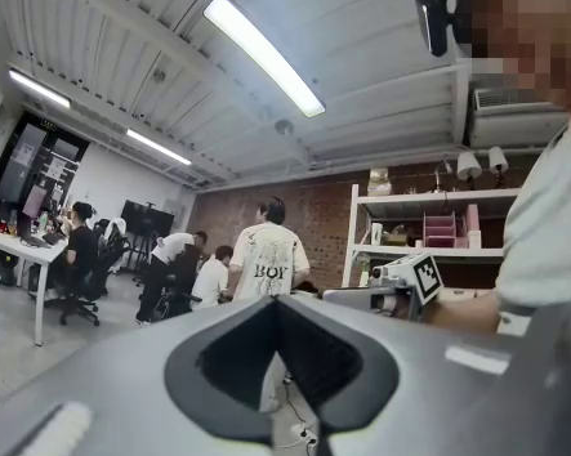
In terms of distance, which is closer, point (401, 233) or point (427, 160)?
point (401, 233)

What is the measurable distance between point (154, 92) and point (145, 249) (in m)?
3.550

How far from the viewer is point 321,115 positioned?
205.4 centimetres

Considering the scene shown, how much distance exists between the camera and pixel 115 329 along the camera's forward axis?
1.618 meters

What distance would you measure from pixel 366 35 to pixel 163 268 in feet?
10.666

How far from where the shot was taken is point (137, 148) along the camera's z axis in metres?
3.160

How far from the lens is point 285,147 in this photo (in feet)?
8.174

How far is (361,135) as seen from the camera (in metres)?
2.278

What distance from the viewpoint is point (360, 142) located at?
2414 mm

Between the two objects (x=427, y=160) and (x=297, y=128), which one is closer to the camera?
(x=427, y=160)

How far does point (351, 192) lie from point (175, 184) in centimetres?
434.0

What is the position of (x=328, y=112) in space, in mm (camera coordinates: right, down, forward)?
(514, -1314, 1985)

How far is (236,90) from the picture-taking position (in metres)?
1.683

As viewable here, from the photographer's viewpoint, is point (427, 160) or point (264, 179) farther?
point (264, 179)

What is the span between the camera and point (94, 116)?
2258 mm

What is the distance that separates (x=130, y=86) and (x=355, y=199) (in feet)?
10.360

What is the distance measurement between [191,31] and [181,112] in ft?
4.577

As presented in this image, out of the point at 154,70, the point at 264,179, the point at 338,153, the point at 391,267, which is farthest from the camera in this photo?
the point at 264,179

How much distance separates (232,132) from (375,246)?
98.24 inches

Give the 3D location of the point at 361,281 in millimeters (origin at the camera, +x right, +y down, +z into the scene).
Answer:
(660, 473, 1652)

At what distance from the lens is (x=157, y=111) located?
7.429 ft

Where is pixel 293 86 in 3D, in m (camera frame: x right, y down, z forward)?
(0.078, -1.090, 1.274)

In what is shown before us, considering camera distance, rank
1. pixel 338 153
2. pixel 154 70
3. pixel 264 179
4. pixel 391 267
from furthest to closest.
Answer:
pixel 264 179 > pixel 338 153 > pixel 154 70 > pixel 391 267
